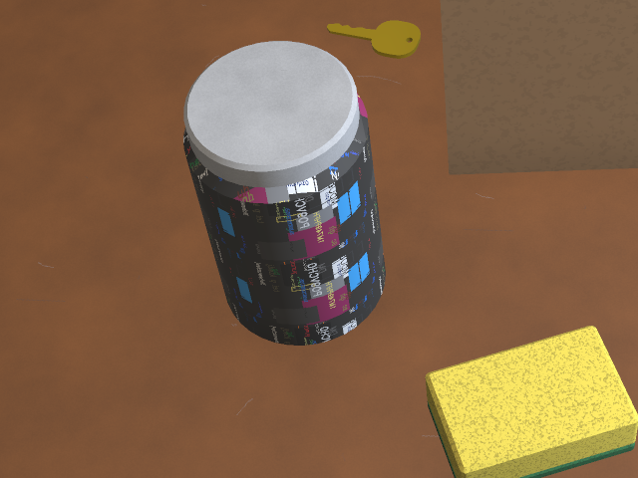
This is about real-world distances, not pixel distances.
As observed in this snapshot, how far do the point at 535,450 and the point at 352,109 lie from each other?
17.6cm

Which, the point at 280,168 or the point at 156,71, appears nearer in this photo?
the point at 280,168

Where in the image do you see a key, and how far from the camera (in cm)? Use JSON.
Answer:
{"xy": [385, 37], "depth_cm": 83.1}

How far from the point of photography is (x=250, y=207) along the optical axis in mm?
614

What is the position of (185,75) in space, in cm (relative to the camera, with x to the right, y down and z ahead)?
(-8.0, -9.9, 83.4)

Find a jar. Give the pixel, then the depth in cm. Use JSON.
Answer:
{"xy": [287, 190], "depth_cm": 60.8}

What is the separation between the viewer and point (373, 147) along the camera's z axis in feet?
2.57

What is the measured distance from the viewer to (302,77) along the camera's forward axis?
2.050ft

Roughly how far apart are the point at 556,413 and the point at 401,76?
25.8 cm

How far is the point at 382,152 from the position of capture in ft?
2.56

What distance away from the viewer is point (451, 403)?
0.65m

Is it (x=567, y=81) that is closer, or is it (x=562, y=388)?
(x=562, y=388)

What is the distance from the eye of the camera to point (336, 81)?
621 millimetres

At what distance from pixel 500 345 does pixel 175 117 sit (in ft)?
0.81

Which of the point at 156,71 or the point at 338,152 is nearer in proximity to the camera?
the point at 338,152

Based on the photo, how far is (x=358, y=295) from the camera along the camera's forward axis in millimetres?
688

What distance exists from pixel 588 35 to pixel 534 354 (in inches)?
6.23

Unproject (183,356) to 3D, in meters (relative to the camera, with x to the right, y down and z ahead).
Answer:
(-0.070, 0.061, 0.714)

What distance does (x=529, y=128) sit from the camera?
73.3 centimetres
